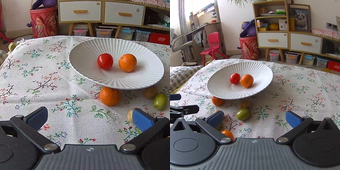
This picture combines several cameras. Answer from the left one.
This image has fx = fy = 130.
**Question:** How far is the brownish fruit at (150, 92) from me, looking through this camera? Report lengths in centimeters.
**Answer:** Around 23.3 cm.

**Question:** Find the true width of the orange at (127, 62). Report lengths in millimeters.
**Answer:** Around 40 mm.

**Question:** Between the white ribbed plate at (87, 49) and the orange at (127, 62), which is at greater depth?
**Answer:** The white ribbed plate.

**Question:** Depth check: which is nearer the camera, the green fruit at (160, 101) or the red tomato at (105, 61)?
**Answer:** The green fruit.

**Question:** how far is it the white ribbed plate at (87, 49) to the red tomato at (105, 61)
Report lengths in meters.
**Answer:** Around 0.067 m.

